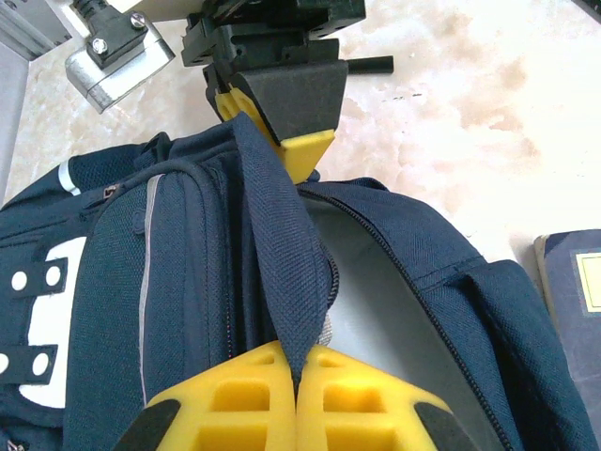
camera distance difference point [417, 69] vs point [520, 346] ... 6 inches
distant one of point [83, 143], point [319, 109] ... Point [83, 143]
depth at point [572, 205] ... 9 inches
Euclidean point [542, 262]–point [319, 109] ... 6 inches
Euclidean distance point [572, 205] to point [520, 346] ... 5 inches
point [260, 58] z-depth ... 7 inches
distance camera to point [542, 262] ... 8 inches
